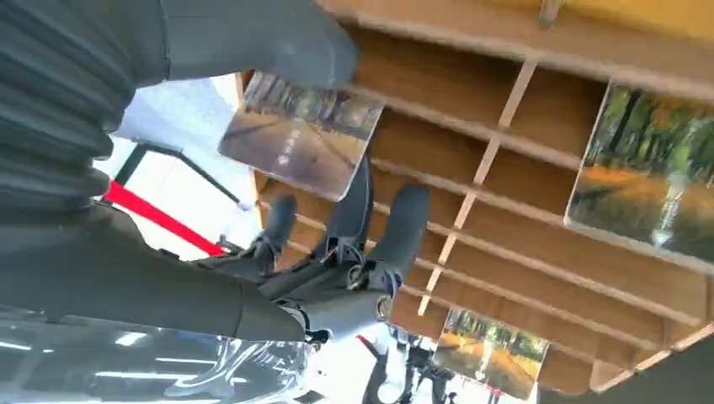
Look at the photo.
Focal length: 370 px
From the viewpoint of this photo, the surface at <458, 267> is 182 mm away.
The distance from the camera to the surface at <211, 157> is 3185 mm.
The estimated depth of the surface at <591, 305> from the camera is 169 mm.
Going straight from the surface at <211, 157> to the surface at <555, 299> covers 3341 mm.
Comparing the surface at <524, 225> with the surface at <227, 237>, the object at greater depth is the surface at <227, 237>.
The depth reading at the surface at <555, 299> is 171 mm.
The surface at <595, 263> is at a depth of 154 mm.
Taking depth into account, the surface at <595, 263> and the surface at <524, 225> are 32 mm apart.
